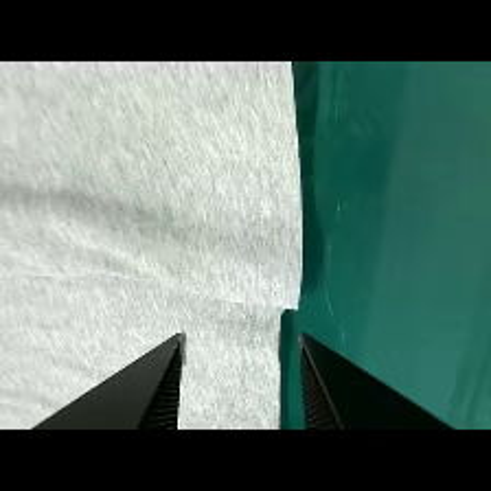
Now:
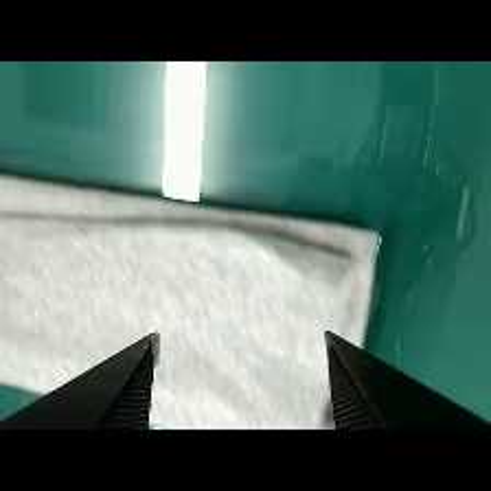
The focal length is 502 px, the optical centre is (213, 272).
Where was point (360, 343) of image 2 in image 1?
[300, 257]
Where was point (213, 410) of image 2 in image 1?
hidden
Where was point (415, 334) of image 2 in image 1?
[349, 240]
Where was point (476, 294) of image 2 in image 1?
[399, 192]
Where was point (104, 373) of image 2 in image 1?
on the gripper
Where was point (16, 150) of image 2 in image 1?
out of view
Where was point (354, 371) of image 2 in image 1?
on the gripper
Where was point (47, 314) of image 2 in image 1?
out of view
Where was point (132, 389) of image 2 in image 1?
on the gripper
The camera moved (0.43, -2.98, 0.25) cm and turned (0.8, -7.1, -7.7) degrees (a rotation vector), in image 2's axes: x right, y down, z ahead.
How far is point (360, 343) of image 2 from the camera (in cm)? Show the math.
Match in image 1: (300, 257)
Lens distortion: small
With the camera's turn undone = (300, 257) rotated by (-0.8, 7.1, 7.7) degrees = (366, 280)
Parallax in y = 280 − 343 = -63 px
Pixels from centre = 280 − 272 = 8 px
Depth = (focal length × move down − pixels from centre × move ahead) ÷ parallax = (502 × (-2.98) − 8 × 0.25) ÷ (-63) = (-1495.96 − 2) ÷ (-63) = -1497.96 ÷ (-63) = 23.8 cm
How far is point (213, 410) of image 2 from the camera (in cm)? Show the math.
Match in image 1: hidden, so can't triangulate
Depth by eye ≈ 27.9 cm
